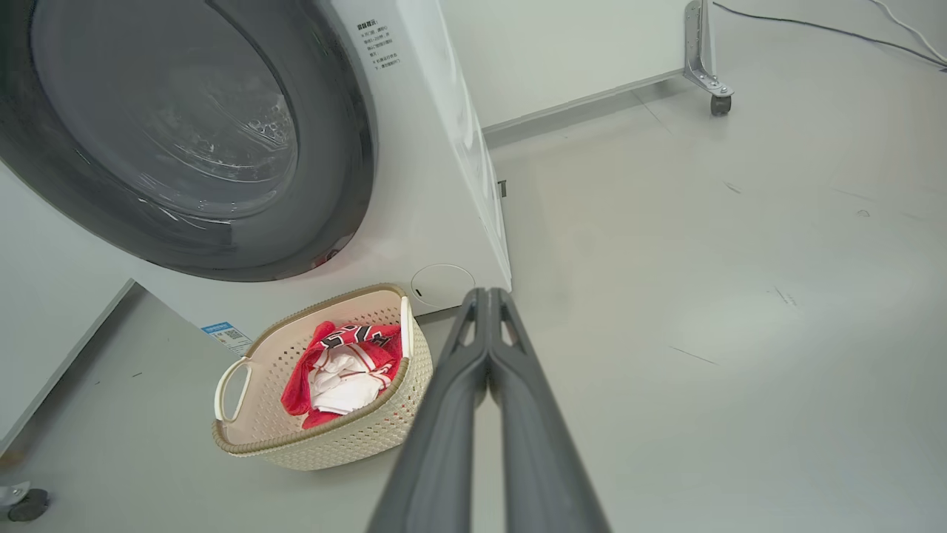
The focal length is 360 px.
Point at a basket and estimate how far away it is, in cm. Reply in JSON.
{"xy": [336, 437], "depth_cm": 46.0}
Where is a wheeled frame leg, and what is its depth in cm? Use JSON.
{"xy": [698, 34], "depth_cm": 86.1}
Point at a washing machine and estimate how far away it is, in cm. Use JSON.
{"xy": [245, 132], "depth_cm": 46.4}
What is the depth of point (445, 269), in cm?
58.4
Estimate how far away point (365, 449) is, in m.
0.498
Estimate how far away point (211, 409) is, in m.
0.725
